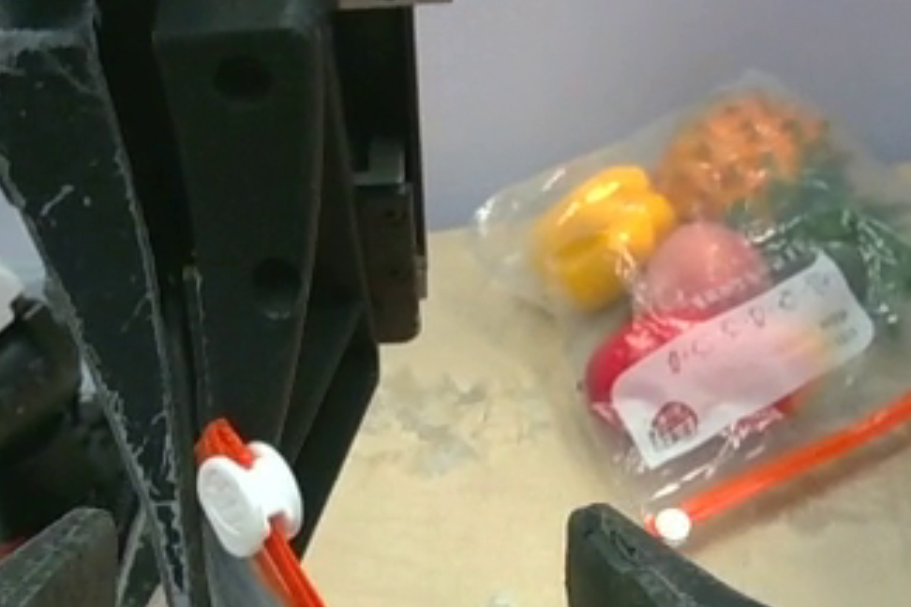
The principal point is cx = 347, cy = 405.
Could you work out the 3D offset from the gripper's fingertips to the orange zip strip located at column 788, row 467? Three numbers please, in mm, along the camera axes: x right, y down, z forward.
(213, 14, 380)
